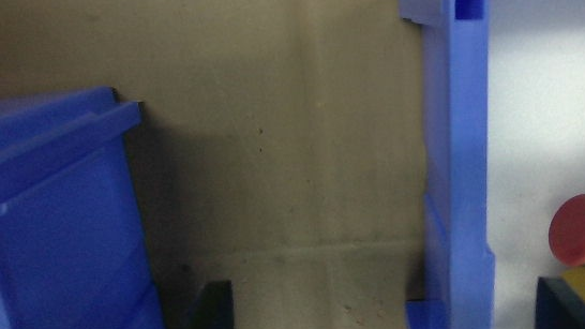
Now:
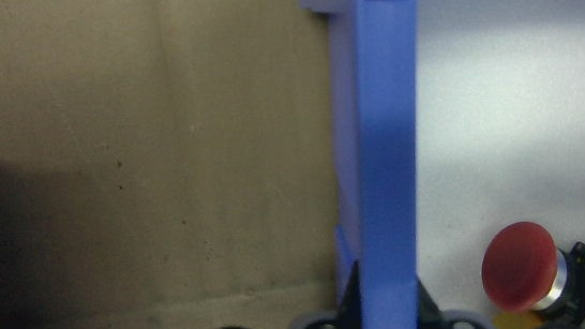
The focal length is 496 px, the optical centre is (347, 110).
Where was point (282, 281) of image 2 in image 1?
[383, 235]
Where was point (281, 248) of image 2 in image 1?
[384, 207]
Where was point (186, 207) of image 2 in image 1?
[310, 169]
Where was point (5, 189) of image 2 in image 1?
[174, 147]
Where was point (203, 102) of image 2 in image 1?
[328, 84]
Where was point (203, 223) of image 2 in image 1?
[322, 182]
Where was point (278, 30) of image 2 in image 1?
[391, 26]
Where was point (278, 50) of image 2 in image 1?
[390, 43]
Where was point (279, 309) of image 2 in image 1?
[379, 258]
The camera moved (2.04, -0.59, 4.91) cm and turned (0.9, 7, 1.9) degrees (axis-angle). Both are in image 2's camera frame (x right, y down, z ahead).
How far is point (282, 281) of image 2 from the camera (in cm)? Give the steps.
In image 1: (383, 235)
Lens distortion: small
Corrected for the turn = (383, 235) rotated by (-0.9, -7, -1.9) degrees = (327, 243)
Shift in x = 327 − 282 = 45 px
Pixels from centre = 327 − 347 = -20 px
Depth = (focal length × move right − pixels from centre × move ahead) / shift = (496 × 2.04 − (-20) × 4.91) / 45 = (1011.84 − (-98.2)) / 45 = 1110.04 / 45 = 24.7 cm
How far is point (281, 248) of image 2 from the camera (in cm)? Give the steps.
In image 1: (384, 207)
Lens distortion: small
Corrected for the turn = (384, 207) rotated by (-0.9, -7, -1.9) degrees = (327, 215)
Shift in x = 327 − 281 = 46 px
Pixels from centre = 327 − 347 = -20 px
Depth = (focal length × move right − pixels from centre × move ahead) / shift = (496 × 2.04 − (-20) × 4.91) / 46 = (1011.84 − (-98.2)) / 46 = 1110.04 / 46 = 24.1 cm
